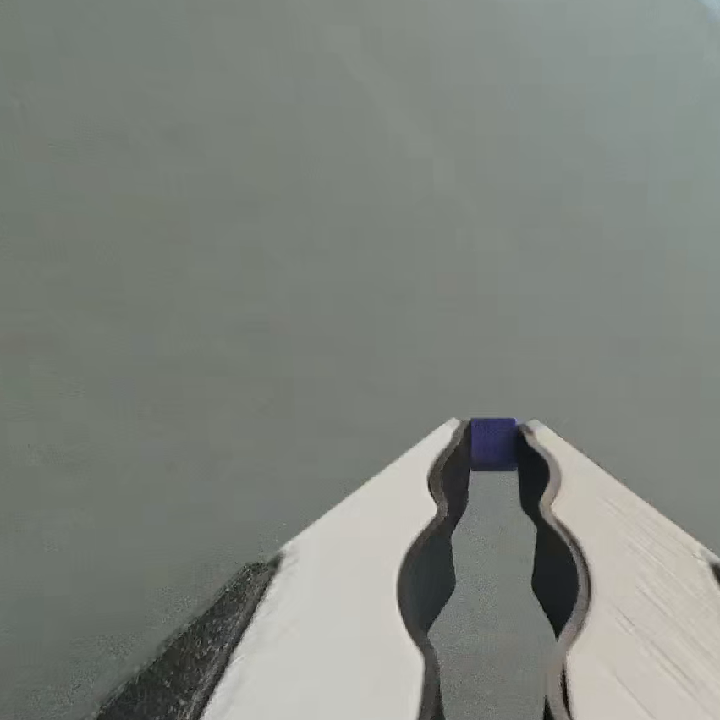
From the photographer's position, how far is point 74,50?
25.5 cm

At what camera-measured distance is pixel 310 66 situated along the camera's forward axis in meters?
0.248

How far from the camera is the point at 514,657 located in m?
0.169

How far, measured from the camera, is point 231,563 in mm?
187

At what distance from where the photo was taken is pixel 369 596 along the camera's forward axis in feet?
0.283

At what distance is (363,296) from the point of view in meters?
0.215
